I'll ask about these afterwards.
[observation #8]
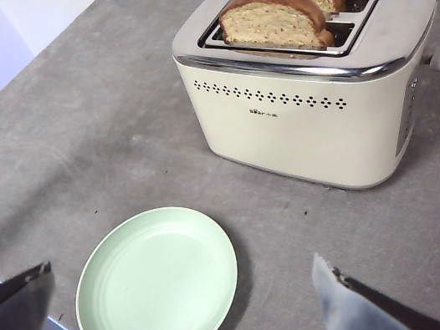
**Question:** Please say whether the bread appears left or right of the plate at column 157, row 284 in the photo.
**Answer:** Right.

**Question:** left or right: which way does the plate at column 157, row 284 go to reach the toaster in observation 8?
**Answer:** Right.

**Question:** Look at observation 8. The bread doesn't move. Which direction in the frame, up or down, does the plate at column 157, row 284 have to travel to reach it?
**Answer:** Up.

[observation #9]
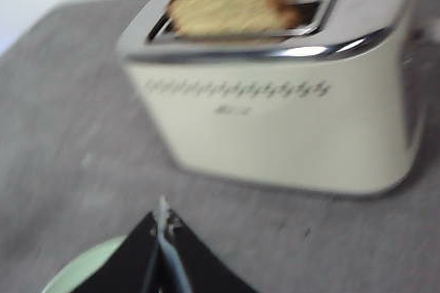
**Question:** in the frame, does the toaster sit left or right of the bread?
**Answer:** Right.

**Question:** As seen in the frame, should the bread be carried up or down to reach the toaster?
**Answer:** Down.

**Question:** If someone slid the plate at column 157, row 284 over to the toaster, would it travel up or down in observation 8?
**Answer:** Up.

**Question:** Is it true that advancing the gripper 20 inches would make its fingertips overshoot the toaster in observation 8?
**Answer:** Yes.

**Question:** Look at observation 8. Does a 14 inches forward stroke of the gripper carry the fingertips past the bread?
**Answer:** Yes.

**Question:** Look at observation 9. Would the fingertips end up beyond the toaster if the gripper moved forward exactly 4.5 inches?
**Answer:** No.

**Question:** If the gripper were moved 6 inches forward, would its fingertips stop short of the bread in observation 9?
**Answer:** Yes.

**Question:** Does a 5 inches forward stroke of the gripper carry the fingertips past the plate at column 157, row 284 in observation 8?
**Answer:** No.

